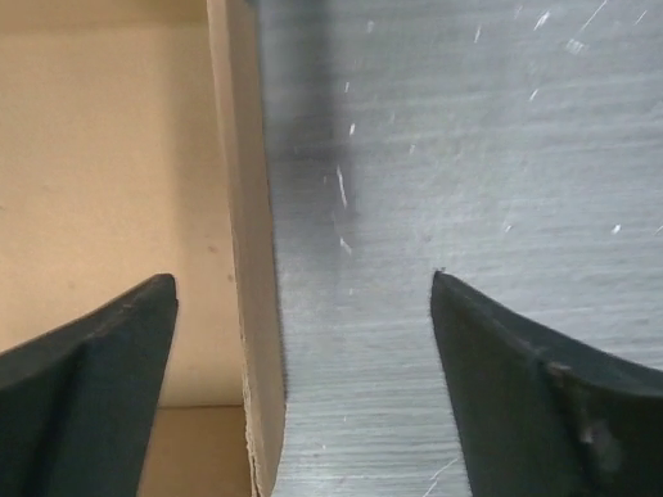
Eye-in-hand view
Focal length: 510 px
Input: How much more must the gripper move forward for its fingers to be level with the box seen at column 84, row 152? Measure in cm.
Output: 8.3 cm
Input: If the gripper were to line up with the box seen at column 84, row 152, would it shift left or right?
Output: left
